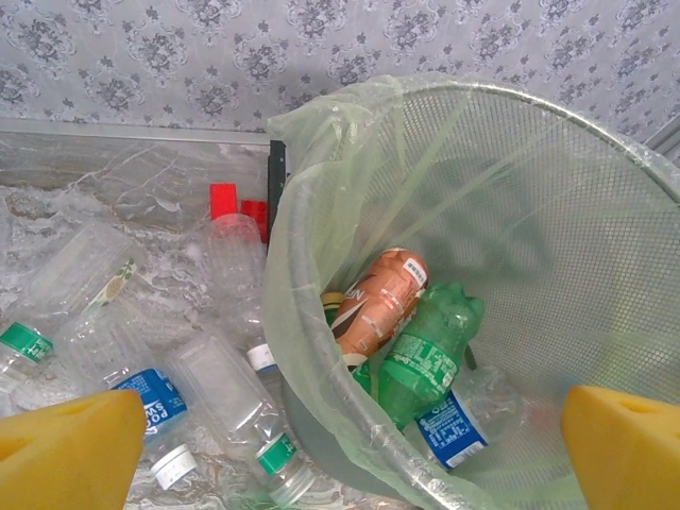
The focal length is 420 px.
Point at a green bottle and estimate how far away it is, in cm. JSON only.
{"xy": [421, 366], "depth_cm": 35.2}
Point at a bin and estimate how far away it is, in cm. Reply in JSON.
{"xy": [532, 206], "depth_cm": 33.2}
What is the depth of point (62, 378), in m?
0.382
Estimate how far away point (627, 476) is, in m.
0.072
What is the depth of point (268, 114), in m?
0.580
